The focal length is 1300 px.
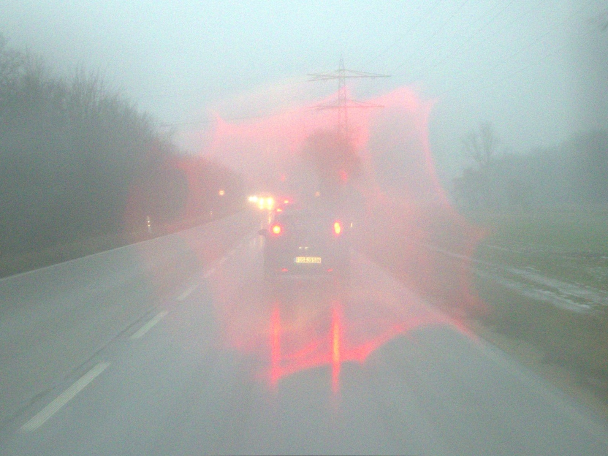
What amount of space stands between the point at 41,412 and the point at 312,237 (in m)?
14.6

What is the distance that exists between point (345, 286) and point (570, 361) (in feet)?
34.9

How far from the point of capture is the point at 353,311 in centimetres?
2369

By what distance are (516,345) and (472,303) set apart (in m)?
5.32

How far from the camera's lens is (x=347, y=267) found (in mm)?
23778

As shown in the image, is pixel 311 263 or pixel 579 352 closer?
pixel 579 352

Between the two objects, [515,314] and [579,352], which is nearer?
[579,352]

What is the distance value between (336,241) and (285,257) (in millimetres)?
975

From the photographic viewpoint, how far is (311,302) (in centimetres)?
2369

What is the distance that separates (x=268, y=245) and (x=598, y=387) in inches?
506

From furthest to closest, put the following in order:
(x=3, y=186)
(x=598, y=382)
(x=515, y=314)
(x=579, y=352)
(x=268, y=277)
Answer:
(x=3, y=186), (x=268, y=277), (x=515, y=314), (x=579, y=352), (x=598, y=382)

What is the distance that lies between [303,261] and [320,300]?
2.53 ft

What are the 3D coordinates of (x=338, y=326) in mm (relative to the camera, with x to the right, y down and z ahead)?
(617, 1774, 23662)

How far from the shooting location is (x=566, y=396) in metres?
10.8

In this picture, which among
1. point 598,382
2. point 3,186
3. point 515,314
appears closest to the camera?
point 598,382

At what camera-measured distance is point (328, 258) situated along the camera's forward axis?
23.7m

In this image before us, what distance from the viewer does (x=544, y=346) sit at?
14.5 meters

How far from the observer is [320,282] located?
23.6 m

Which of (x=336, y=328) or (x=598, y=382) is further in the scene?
(x=336, y=328)

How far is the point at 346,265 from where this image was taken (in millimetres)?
23743

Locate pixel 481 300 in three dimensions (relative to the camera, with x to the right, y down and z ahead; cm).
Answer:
(284, 115, 2088)

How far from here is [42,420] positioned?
916 centimetres

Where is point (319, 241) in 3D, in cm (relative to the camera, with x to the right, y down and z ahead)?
(28, 25, 2371)
